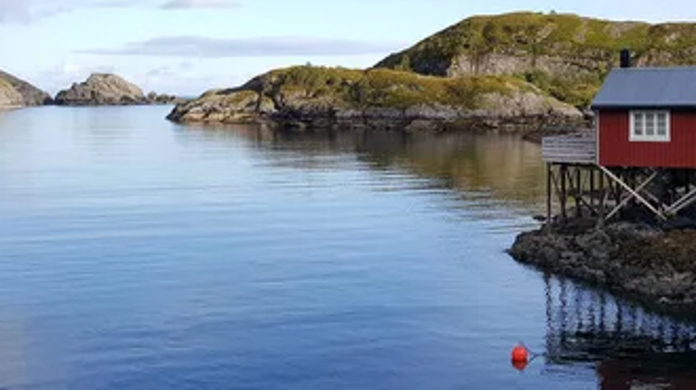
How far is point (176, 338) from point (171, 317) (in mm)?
2821

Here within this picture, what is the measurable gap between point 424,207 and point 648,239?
24534mm

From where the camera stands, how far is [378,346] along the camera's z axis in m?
32.2

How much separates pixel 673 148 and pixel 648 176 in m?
4.40

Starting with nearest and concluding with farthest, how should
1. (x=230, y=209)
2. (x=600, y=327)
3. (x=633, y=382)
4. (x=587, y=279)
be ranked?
(x=633, y=382) < (x=600, y=327) < (x=587, y=279) < (x=230, y=209)

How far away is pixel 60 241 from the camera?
52256mm

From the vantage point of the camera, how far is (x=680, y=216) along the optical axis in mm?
48770

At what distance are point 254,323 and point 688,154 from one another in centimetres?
2262

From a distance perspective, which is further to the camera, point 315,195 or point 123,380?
point 315,195

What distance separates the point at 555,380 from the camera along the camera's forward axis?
28985mm

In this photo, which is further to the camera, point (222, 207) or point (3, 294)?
point (222, 207)

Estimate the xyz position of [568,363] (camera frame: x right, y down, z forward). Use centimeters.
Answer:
(685, 523, 3059)

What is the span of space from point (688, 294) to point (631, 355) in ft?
22.7

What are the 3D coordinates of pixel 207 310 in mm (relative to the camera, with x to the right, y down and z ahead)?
(-5168, 4269, 36795)

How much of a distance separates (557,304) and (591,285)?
3.39 metres

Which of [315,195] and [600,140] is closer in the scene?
[600,140]

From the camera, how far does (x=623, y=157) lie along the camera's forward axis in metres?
47.5

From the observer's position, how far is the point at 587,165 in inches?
2011

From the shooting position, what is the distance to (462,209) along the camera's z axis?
64797mm

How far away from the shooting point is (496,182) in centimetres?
7932

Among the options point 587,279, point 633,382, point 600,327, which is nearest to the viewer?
point 633,382

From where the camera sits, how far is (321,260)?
47.1 metres

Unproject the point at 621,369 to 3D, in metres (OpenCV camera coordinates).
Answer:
(8.24, 5.27, 29.68)
